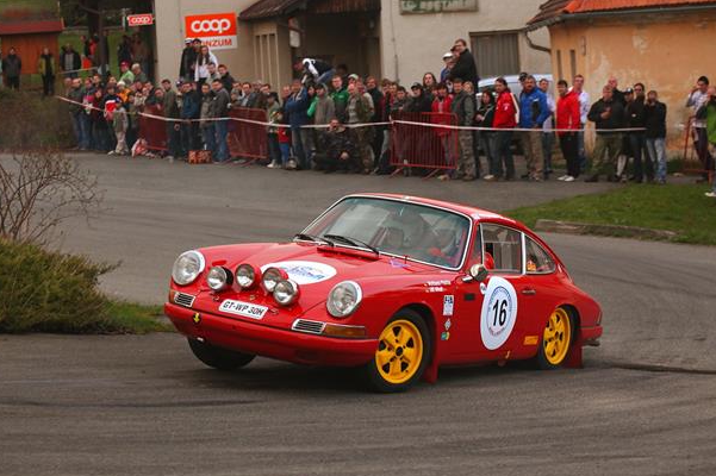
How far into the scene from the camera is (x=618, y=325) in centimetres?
1537

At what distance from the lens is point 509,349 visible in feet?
39.7

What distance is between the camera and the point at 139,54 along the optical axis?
146ft

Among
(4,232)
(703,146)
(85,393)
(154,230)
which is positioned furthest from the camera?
(703,146)

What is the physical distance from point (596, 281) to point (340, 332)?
847cm

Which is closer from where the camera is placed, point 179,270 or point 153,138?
point 179,270

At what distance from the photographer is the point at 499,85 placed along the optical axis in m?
26.7

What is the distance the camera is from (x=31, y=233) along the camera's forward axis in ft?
49.5

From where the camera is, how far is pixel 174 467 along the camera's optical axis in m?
7.84

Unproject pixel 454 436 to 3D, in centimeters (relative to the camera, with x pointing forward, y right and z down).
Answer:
(923, 61, 125)

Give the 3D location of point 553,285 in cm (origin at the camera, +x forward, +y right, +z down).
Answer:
(1267, 169, 41)

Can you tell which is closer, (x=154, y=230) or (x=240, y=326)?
(x=240, y=326)

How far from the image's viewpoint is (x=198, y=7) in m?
43.6

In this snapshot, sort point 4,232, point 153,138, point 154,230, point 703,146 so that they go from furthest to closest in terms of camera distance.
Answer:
point 153,138 > point 703,146 > point 154,230 > point 4,232

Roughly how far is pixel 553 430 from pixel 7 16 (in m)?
60.4

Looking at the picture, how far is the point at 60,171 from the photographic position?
1503 centimetres

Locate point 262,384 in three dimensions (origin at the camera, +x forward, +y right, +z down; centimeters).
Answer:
(1093, -71, 110)

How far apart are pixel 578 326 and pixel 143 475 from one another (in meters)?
6.23

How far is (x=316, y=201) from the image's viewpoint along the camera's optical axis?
25.6 meters

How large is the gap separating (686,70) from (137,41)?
20639mm

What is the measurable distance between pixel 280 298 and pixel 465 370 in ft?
8.87

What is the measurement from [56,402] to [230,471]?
199cm
